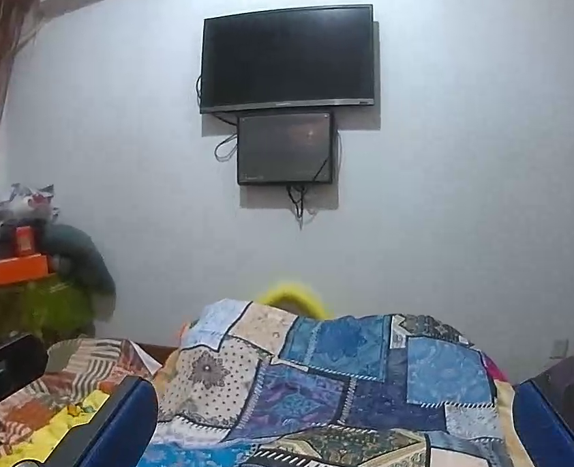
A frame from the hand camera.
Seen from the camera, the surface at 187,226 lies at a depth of 6.1 ft.
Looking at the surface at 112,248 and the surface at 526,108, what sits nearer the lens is the surface at 526,108.
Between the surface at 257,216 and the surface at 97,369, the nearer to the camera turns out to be the surface at 97,369.
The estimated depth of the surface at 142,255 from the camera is 6.4 ft.
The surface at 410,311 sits 5.6 ft from the camera.
